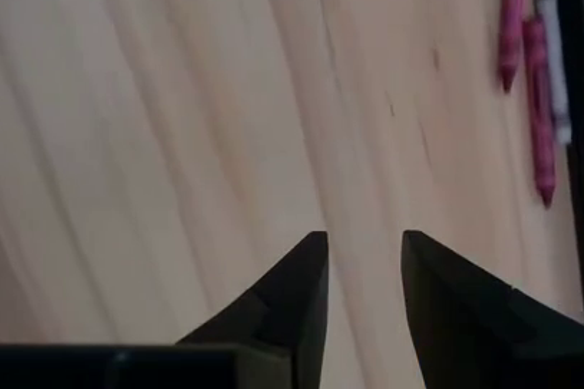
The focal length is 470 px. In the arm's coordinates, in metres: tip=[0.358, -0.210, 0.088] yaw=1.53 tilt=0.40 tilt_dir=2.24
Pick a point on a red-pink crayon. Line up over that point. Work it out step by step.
Red-pink crayon: at (534, 29)
Spot straight below the gripper: (283, 193)
Error right in the picture ≈ 0.113 m
Error up in the picture ≈ 0.072 m
Picture right, in the arm's axes = (cos(yaw), sin(yaw)) = (cos(1.53), sin(1.53)) = (0.041, 0.999)
Picture up, in the arm's axes = (-sin(yaw), cos(yaw)) = (-0.999, 0.041)
Move = error right × picture right + error up × picture up = 0.113 × (0.041, 0.999) + 0.072 × (-0.999, 0.041) = (-0.067, 0.116) m
Target = tip + move = (0.358, -0.210) + (-0.067, 0.116) = (0.291, -0.094) m
Length of the move = √((-0.067)² + 0.116²) = 0.134 m
Lined up to begin with (within 0.02 m)? 0.134 ≥ 0.02, so no
